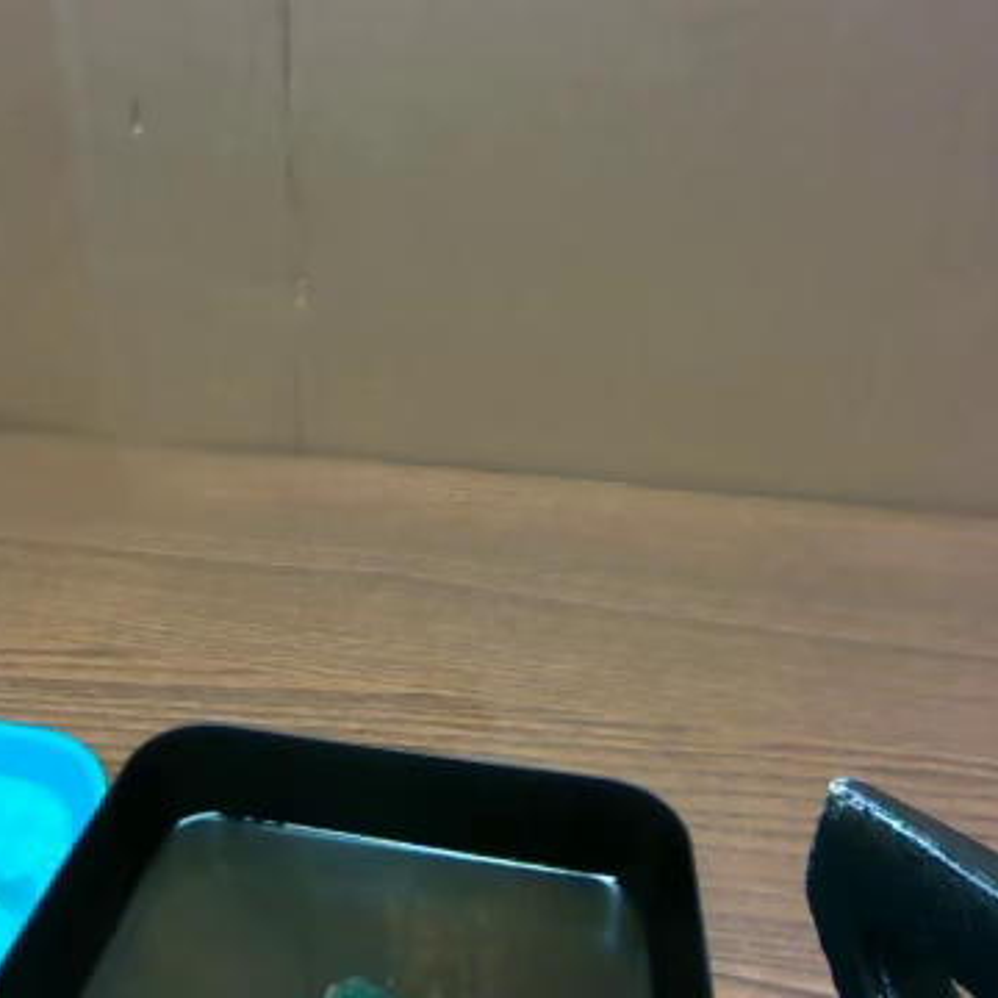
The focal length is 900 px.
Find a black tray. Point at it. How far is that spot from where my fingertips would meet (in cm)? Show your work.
Where the fingertips would meet: pixel (372, 826), depth ≈ 9.5 cm
Black tray: pixel (292, 863), depth ≈ 31.5 cm
Ahead = object depth - fingertip depth = 31.5 - 9.5 = 22.0 cm
Right of the fingertips ≈ -2.9 cm
Down from the fingertips ≈ 9.5 cm
Distance = √(ahead² + right² + down²) = √(22.0² + (-2.9)² + 9.5²) = 24.1 cm
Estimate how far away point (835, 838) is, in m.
0.090
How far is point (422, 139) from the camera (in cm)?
54.1
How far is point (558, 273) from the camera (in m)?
0.562
